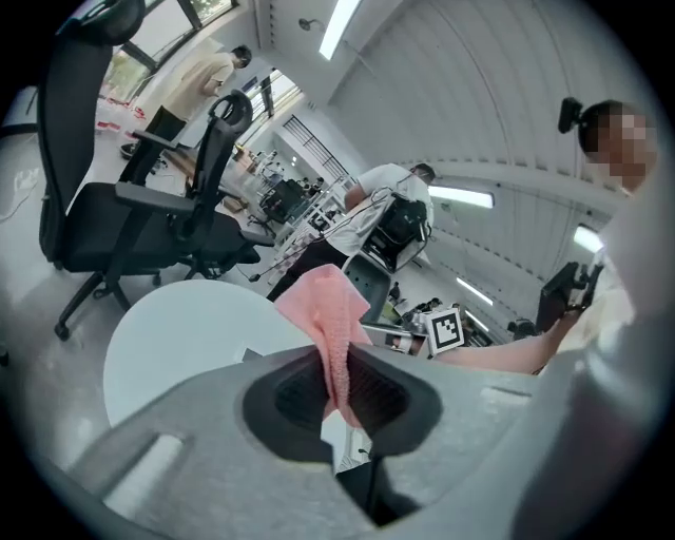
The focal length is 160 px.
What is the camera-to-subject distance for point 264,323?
1.263ft

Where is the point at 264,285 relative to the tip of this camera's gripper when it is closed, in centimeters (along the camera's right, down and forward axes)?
(-84.9, 17.7, 163.0)

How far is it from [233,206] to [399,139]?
124.84 inches

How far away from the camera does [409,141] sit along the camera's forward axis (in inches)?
86.65

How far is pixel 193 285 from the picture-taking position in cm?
27.8

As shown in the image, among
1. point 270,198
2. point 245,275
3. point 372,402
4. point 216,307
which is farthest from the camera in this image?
point 270,198

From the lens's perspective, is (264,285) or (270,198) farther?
(270,198)

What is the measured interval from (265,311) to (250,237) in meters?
0.510

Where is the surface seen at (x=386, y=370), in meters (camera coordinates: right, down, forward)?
(0.024, 0.051, 0.066)

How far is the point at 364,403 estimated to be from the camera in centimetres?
7.8

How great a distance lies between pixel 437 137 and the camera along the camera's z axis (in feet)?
5.576

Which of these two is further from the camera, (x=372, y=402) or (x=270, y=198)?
(x=270, y=198)

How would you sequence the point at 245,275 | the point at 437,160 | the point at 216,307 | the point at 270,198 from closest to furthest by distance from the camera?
the point at 216,307 → the point at 245,275 → the point at 437,160 → the point at 270,198

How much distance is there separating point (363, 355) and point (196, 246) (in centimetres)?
87.8

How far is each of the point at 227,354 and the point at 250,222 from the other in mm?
2953

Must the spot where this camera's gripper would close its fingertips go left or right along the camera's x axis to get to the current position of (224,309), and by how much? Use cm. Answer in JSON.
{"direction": "left", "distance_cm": 26.5}

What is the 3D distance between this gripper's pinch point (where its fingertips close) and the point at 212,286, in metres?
0.374

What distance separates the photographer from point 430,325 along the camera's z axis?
234mm

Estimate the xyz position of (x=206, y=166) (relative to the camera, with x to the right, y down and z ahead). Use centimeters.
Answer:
(-62.0, -47.2, 55.4)

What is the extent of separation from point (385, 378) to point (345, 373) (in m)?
0.037

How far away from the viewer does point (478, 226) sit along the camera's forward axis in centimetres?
224.4

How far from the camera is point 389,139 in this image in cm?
253.3

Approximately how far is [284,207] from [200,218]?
2590mm

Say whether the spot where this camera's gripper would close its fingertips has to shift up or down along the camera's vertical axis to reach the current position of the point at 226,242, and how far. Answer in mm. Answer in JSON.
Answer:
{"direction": "up", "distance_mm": 193}

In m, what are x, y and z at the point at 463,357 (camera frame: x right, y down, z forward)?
(0.216, 0.157, 0.207)

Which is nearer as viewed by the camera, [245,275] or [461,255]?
[245,275]

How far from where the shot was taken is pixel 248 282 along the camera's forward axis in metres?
1.561
